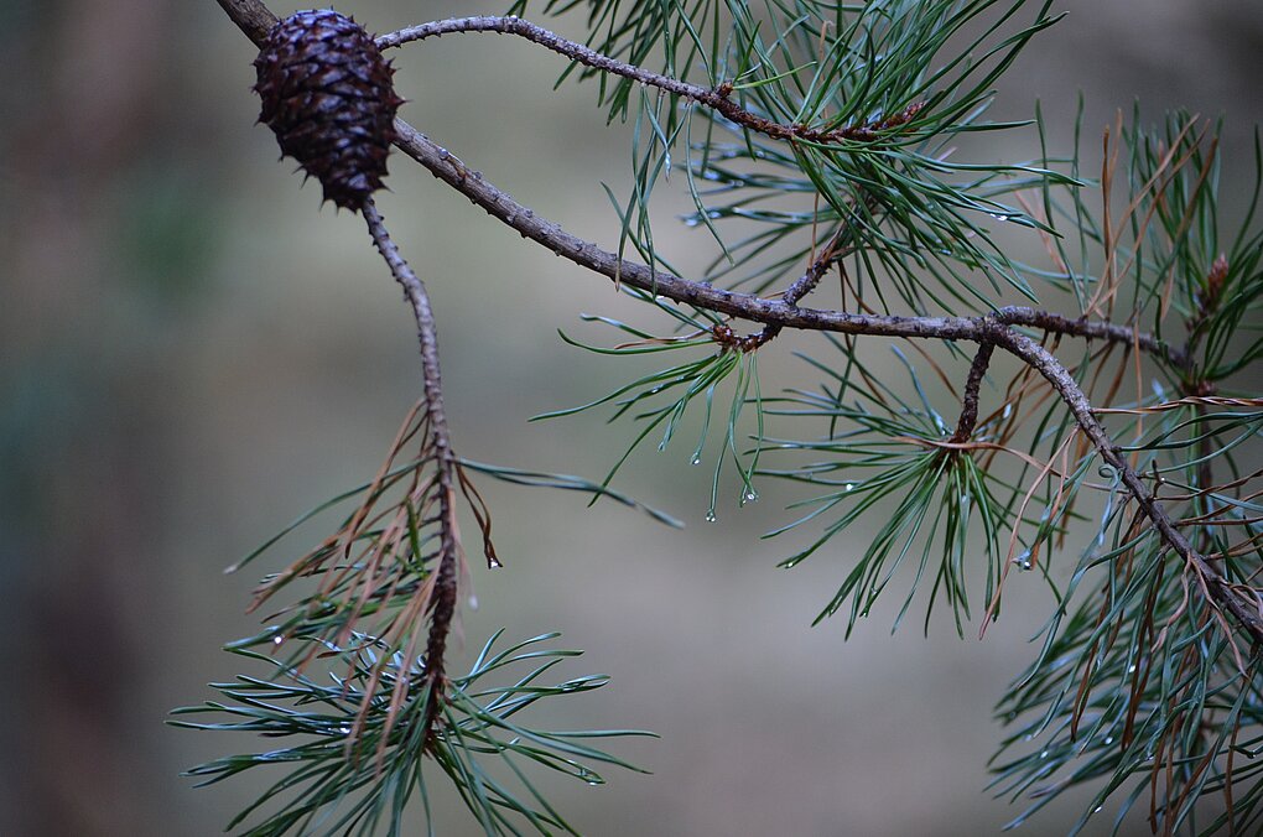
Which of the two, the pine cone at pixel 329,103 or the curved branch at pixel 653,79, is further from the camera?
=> curved branch
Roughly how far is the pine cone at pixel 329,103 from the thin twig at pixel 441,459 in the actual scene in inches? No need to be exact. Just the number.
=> 3
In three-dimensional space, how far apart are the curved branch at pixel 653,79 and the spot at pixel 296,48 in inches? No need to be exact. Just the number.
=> 4
